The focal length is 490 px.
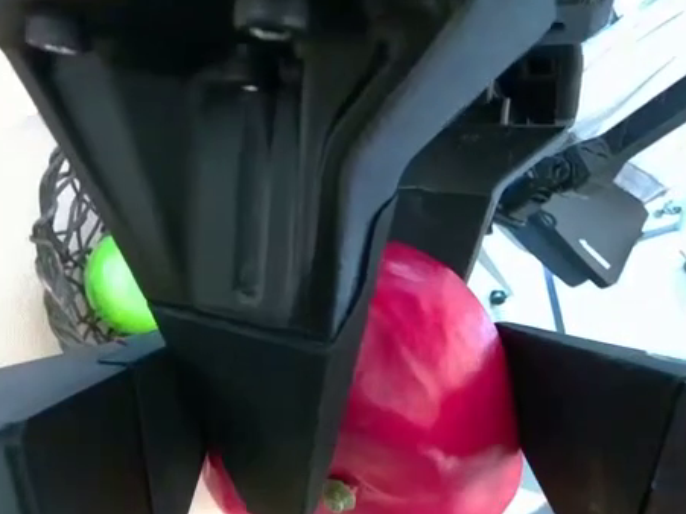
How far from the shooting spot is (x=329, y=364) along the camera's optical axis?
0.063 metres

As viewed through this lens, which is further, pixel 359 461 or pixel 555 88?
pixel 555 88

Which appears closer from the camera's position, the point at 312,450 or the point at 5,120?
the point at 312,450

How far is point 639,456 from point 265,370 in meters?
0.053

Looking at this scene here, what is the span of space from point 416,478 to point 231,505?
0.036m

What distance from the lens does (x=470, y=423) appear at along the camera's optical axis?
0.083 m

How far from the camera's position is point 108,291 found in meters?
0.323

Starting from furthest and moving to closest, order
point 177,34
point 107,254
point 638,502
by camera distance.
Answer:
point 107,254 → point 638,502 → point 177,34

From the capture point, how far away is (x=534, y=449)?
0.089 meters

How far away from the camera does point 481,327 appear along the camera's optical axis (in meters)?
0.094

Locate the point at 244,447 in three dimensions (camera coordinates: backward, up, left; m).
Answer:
(-0.078, -0.031, 0.016)

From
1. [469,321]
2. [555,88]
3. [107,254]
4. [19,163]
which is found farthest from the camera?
[19,163]

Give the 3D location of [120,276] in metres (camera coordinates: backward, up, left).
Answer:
(-0.329, -0.013, 0.151)

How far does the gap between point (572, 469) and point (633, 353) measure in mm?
21

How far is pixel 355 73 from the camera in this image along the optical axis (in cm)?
4.4

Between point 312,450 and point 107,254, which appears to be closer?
point 312,450

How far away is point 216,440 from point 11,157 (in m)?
0.416

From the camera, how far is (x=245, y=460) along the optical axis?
79 mm

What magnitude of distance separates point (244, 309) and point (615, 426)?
5.6 centimetres

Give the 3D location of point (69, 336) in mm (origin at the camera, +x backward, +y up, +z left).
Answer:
(-347, -58, 199)

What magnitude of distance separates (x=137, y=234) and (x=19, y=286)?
0.368 m

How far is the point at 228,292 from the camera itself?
2.39 inches

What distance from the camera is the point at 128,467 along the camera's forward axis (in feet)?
0.199
